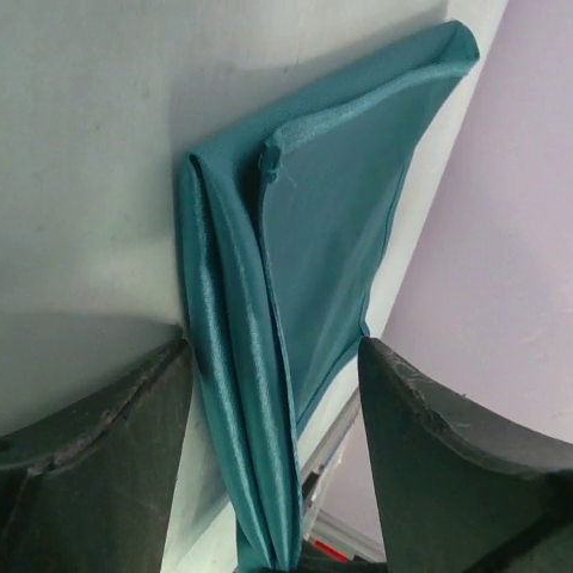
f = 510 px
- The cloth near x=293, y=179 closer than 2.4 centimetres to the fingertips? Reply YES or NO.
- NO
